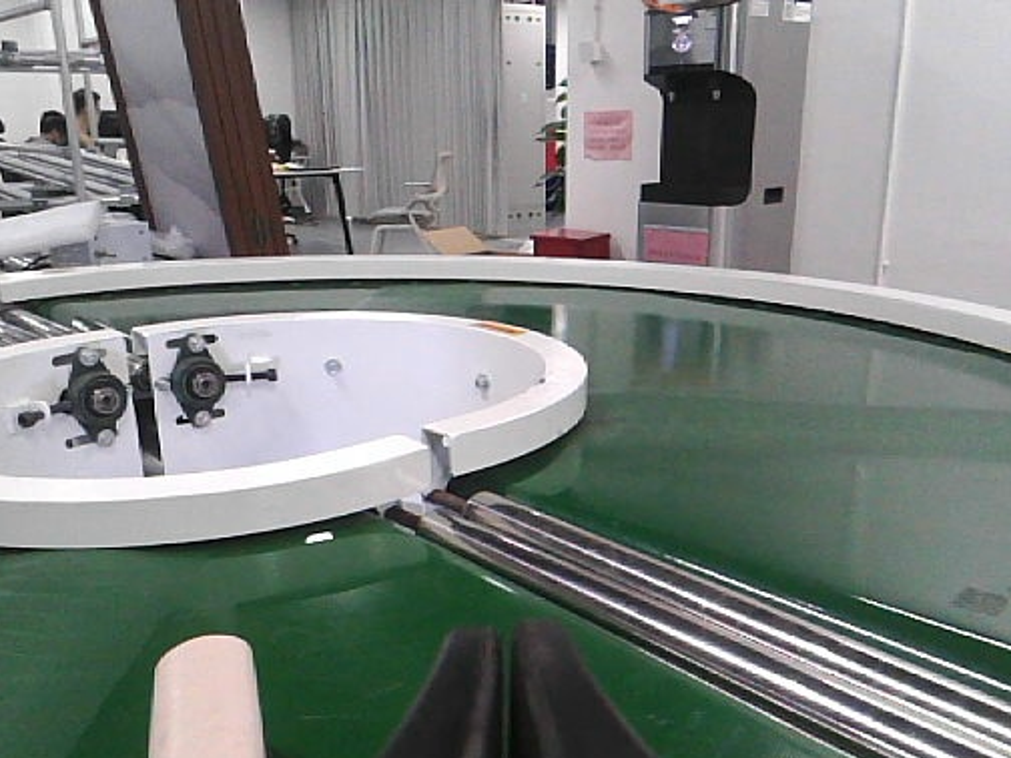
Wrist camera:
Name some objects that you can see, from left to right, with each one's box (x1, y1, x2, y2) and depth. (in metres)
- black valve: [50, 347, 128, 447], 1.034 m
- black valve: [166, 333, 279, 427], 1.115 m

